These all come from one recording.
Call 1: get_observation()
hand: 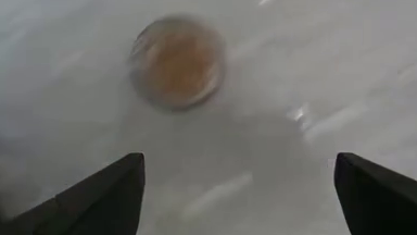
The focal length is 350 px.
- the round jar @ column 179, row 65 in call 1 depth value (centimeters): 18.3
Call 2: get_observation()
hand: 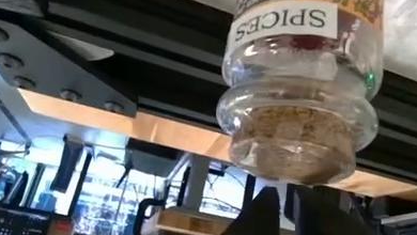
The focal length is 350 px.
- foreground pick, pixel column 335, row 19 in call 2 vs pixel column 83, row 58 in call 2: pixel column 335, row 19 in call 2
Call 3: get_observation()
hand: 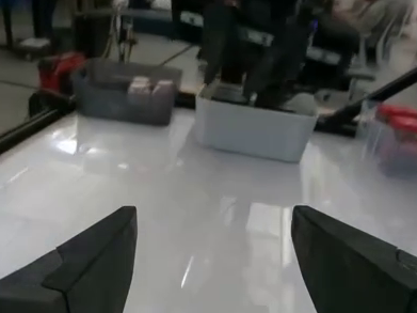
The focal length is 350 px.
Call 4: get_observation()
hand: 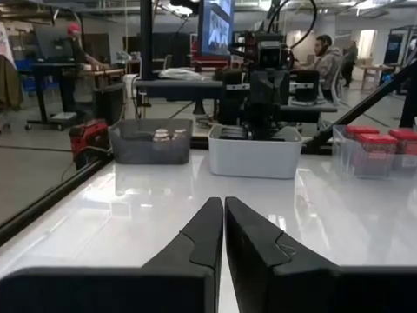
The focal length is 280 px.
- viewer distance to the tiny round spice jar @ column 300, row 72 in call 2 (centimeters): 8.1
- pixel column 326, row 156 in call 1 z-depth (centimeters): 19.8
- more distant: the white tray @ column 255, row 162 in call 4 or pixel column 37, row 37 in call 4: pixel column 37, row 37 in call 4
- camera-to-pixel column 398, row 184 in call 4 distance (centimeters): 56.6
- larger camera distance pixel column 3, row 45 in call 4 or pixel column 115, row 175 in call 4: pixel column 3, row 45 in call 4
